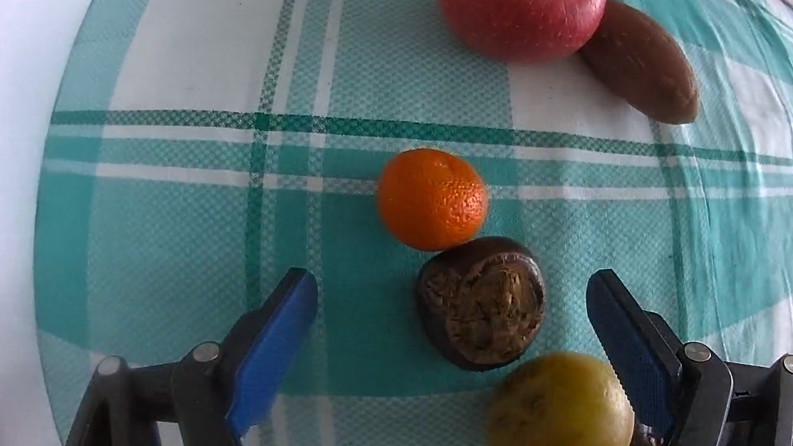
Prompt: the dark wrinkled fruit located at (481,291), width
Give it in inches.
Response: 1.5 in

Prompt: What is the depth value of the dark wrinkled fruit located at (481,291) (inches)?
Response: 4.1 in

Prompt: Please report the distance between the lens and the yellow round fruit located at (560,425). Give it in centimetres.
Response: 8.3 cm

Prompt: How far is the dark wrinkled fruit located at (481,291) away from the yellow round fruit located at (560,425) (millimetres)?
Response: 45 mm

